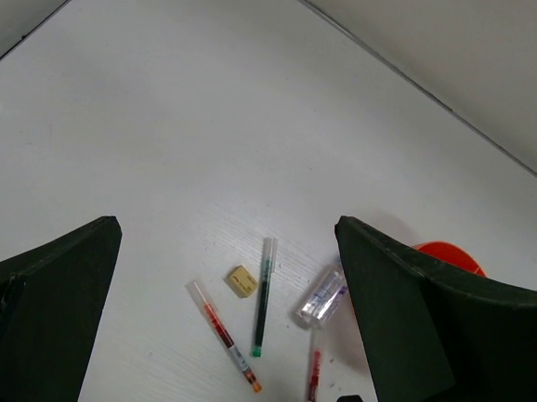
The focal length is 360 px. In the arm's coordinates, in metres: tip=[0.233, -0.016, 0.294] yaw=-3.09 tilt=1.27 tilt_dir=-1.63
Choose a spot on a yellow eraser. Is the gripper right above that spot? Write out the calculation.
Yellow eraser: at (241, 280)
Going straight down, the gripper lands at: (153, 286)
Error right in the image ≈ 0.098 m
Error up in the image ≈ 0.008 m
Image right, in the arm's axes = (cos(yaw), sin(yaw)) = (cos(-3.09), sin(-3.09)) = (-0.999, -0.052)
Image up, in the arm's axes = (-sin(yaw), cos(yaw)) = (0.052, -0.999)
Move = error right * image right + error up * image up = 0.098 * (-0.999, -0.052) + 0.008 * (0.052, -0.999) = (-0.097, -0.013) m
Goal = tip + move = (0.233, -0.016) + (-0.097, -0.013) = (0.136, -0.029) m
Length of the move = sqrt((-0.097)^2 + (-0.013)^2) = 0.098 m
Lined up (within 0.02 m)? 0.098 >= 0.02, so no
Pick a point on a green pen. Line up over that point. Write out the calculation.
Green pen: at (269, 249)
Going straight down, the gripper lands at: (153, 286)
Error right in the image ≈ 0.140 m
Error up in the image ≈ 0.049 m
Image right, in the arm's axes = (cos(yaw), sin(yaw)) = (cos(-3.09), sin(-3.09)) = (-0.999, -0.052)
Image up, in the arm's axes = (-sin(yaw), cos(yaw)) = (0.052, -0.999)
Move = error right * image right + error up * image up = 0.140 * (-0.999, -0.052) + 0.049 * (0.052, -0.999) = (-0.137, -0.056) m
Goal = tip + move = (0.233, -0.016) + (-0.137, -0.056) = (0.096, -0.072) m
Length of the move = sqrt((-0.137)^2 + (-0.056)^2) = 0.148 m
Lined up already (within 0.02 m)? 0.148 >= 0.02, so no
